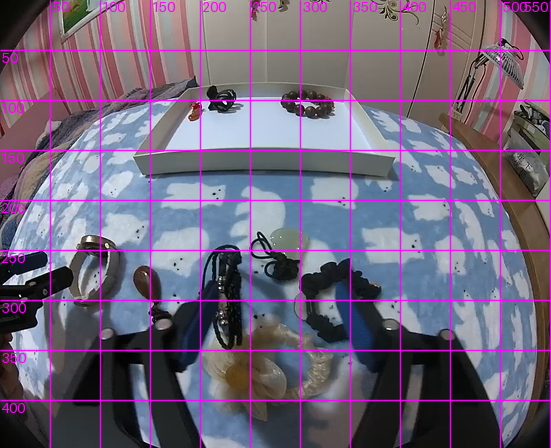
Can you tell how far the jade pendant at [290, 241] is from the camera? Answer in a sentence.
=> In camera coordinates, the jade pendant at [290, 241] has a depth of 18.8 centimeters.
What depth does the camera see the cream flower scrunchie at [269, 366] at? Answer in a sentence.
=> In this image, the depth of the cream flower scrunchie at [269, 366] is roughly 11.2 centimeters.
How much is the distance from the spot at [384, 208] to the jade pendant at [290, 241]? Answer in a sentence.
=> The real-world distance between the spot at [384, 208] and the jade pendant at [290, 241] is approximately 12.1 centimeters.
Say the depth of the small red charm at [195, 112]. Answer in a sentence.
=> The photo places the small red charm at [195, 112] at a depth of 32.2 centimeters.
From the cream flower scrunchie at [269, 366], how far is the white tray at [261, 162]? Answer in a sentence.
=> Going straight from the cream flower scrunchie at [269, 366] to the white tray at [261, 162] covers 20.0 centimeters.
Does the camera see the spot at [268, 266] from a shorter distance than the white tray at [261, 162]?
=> yes
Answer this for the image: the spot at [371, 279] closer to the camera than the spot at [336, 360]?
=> no
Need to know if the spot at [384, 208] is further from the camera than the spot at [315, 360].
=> yes
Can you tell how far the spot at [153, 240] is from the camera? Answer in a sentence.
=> The estimated depth of the spot at [153, 240] from the camera is 19.1 centimeters.
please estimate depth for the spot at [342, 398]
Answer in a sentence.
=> From the lens, the spot at [342, 398] is about 11.8 centimeters away.
